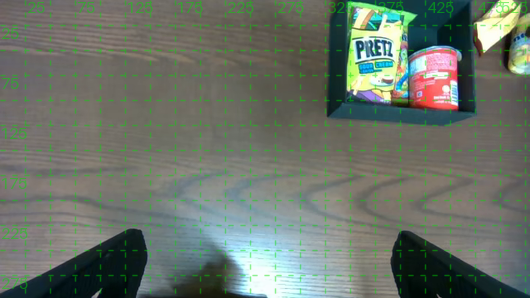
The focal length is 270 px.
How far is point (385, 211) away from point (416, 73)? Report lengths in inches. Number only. 8.9
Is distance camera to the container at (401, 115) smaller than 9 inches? No
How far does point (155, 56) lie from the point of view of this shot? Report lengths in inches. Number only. 17.9
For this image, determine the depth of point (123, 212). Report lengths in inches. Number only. 16.4
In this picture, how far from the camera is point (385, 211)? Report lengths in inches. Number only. 17.4
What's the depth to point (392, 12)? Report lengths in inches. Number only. 15.6
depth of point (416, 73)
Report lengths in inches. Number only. 16.4
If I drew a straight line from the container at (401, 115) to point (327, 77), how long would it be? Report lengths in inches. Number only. 5.4
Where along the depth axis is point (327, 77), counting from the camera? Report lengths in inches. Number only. 18.4
